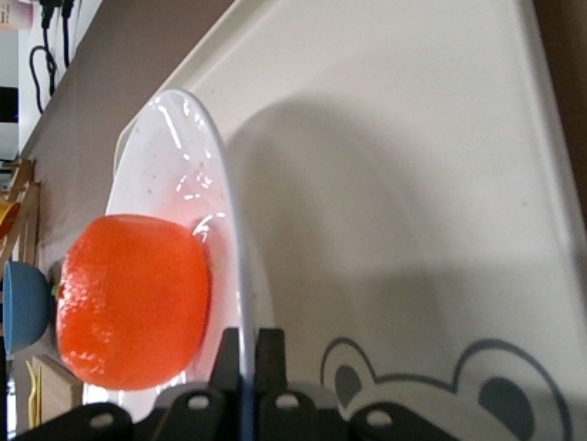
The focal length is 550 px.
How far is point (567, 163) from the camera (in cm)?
13.2
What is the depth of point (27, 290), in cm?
77.7
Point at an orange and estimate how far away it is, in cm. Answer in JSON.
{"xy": [134, 287], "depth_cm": 21.2}
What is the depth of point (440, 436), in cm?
10.5
